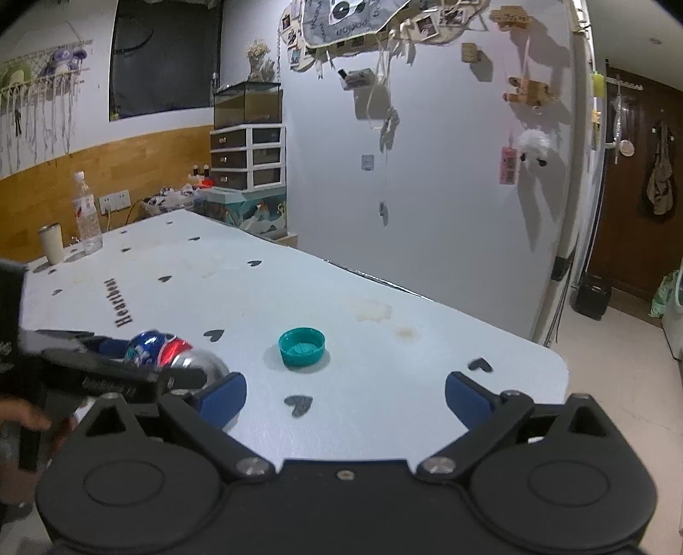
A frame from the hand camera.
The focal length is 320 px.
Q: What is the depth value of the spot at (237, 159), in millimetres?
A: 1215 mm.
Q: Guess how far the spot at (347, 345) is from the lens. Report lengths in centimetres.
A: 35.5 cm.
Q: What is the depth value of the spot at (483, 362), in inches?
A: 12.7 in.
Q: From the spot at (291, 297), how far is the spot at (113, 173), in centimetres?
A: 144.8 cm.
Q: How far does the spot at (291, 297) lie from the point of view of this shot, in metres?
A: 0.453 m.
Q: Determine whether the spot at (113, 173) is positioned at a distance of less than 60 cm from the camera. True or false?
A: False.
